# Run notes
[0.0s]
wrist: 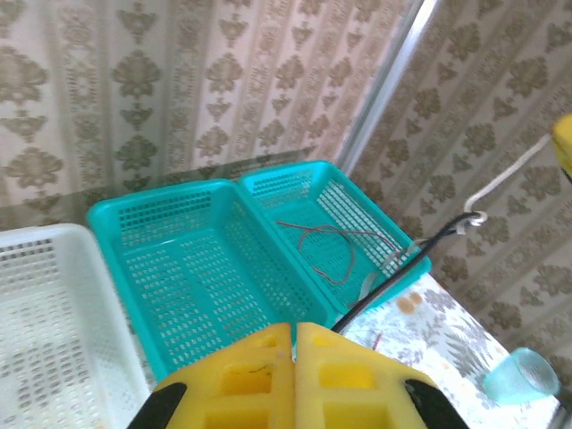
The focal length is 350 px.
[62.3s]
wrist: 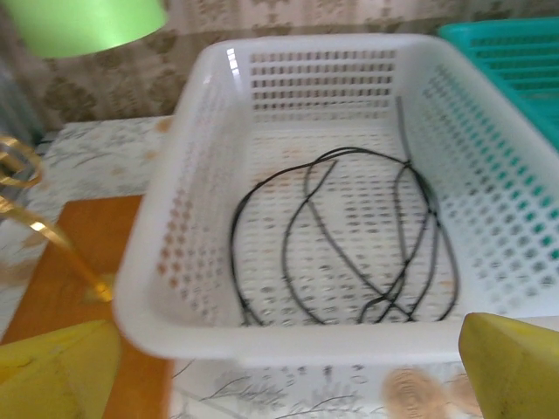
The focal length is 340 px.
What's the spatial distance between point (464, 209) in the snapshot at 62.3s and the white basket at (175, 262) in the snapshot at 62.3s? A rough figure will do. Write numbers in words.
Twenty-four centimetres.
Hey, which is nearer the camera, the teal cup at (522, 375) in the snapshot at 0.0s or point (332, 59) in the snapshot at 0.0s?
The teal cup at (522, 375) in the snapshot at 0.0s.
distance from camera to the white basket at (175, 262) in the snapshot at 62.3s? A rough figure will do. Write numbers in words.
Twenty centimetres.
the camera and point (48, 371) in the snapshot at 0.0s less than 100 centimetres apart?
Yes.
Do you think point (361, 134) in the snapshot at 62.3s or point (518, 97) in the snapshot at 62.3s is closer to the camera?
Point (518, 97) in the snapshot at 62.3s.
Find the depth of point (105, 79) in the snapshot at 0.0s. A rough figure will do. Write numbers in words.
Forty-six centimetres.
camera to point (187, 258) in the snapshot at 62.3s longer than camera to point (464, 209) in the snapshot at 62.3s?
No.
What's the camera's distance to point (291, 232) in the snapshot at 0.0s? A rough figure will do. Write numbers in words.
Seventy-seven centimetres.
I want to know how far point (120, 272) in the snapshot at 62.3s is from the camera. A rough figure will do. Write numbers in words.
Seventeen centimetres.
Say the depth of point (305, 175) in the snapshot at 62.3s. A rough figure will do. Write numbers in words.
Thirty-seven centimetres.
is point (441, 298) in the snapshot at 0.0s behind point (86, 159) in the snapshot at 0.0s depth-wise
Yes.
